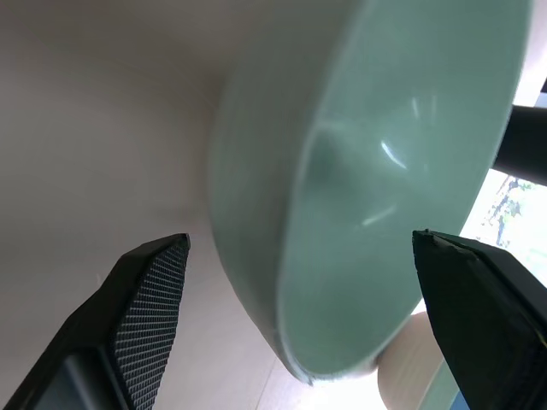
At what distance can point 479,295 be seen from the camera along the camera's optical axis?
69 millimetres

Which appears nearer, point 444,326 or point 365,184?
point 444,326

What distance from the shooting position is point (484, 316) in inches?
2.68

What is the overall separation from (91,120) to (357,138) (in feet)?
0.34

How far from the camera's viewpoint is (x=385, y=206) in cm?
16.0

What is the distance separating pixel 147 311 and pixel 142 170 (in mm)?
43

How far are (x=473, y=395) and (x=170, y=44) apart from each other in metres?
0.11

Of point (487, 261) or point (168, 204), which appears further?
point (168, 204)

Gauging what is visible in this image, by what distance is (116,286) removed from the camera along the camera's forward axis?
0.07m

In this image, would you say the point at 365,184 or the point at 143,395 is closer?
the point at 143,395

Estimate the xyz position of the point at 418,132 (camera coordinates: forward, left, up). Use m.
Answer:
(0.156, -0.069, 0.034)

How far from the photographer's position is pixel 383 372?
0.29m

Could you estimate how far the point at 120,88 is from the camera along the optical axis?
85 mm

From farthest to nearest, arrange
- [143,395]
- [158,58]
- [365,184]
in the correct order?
[365,184], [158,58], [143,395]

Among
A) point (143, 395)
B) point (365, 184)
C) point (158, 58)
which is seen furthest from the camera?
point (365, 184)

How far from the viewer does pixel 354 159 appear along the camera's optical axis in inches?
5.84

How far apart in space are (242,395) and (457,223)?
0.481 feet

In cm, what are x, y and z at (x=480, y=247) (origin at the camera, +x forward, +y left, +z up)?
(7.7, -4.9, -1.0)

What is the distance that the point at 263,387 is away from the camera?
0.20m

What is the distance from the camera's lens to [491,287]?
0.07 m

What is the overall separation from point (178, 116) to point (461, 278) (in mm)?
85

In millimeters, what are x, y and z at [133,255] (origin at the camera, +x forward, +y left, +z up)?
(77, 31, -12)

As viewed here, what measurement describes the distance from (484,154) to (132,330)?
167mm
